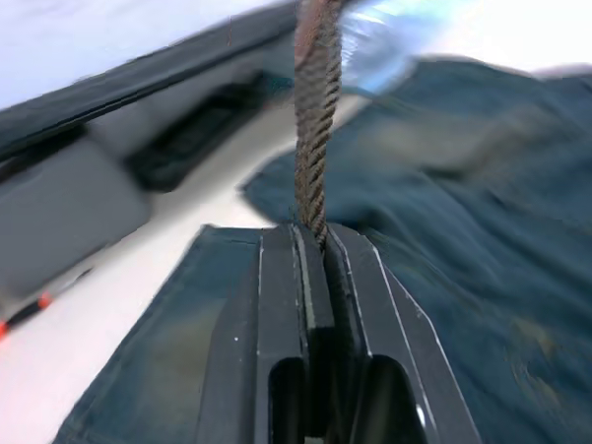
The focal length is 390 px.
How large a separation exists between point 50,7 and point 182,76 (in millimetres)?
208

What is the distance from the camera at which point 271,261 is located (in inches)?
2.78

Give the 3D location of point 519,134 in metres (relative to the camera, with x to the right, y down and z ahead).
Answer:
(0.187, -0.073, 0.321)

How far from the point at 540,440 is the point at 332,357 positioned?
6.62 inches

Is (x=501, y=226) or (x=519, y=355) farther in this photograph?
(x=501, y=226)

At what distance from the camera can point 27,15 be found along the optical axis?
1.508 ft

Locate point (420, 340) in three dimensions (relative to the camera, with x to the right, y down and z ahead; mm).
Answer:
(19, 19, 61)

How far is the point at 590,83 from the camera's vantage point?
329mm

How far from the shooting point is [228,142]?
573mm

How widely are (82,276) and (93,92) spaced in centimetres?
22.4

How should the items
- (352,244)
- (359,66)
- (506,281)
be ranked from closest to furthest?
1. (352,244)
2. (506,281)
3. (359,66)

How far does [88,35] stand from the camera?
501 millimetres

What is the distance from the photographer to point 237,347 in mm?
59

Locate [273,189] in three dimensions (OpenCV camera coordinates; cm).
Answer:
(-2.6, -3.7, 44.2)

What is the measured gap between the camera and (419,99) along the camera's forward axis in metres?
0.433

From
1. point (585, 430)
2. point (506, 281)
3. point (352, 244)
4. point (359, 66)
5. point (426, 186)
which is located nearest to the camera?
point (352, 244)

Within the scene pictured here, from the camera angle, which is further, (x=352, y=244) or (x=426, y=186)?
(x=426, y=186)

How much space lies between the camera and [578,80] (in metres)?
0.338

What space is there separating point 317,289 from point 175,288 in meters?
0.351

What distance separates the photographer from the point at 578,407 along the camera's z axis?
176 millimetres

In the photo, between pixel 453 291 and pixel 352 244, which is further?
pixel 453 291

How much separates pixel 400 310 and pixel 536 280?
0.208 m

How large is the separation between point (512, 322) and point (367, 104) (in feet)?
1.071
